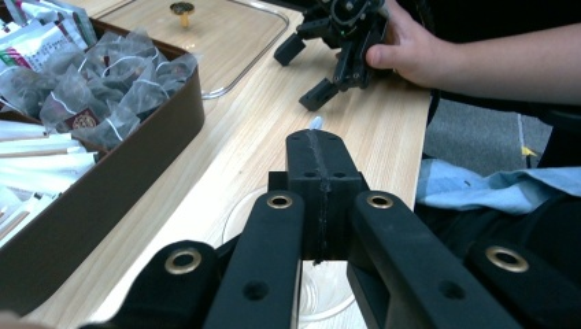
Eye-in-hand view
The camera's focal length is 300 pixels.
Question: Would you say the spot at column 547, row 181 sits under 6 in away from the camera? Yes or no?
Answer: No.

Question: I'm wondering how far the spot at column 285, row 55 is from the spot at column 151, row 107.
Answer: Roughly 8.1 in.

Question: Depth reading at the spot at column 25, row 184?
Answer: Roughly 7.6 in.

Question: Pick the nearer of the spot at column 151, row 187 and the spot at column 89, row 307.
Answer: The spot at column 89, row 307.

